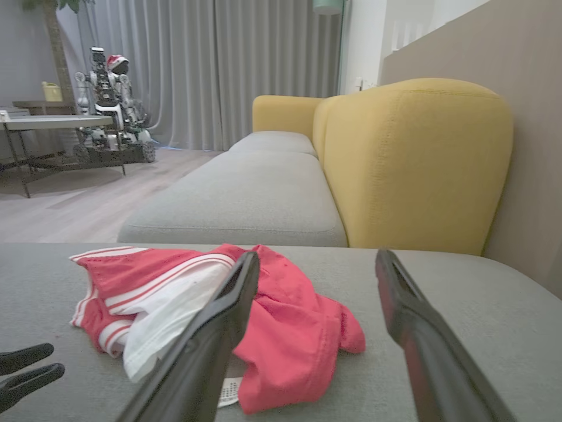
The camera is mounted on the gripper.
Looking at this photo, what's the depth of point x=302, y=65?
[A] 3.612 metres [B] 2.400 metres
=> [A] 3.612 metres
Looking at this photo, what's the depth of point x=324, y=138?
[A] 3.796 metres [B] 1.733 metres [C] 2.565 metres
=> [B] 1.733 metres
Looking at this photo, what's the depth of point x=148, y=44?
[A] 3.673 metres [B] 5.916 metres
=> [A] 3.673 metres
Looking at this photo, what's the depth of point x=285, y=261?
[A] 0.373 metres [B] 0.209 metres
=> [A] 0.373 metres
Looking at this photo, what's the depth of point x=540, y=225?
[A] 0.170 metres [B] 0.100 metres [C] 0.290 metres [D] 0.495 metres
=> [D] 0.495 metres
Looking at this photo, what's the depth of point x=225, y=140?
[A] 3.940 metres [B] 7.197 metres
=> [A] 3.940 metres
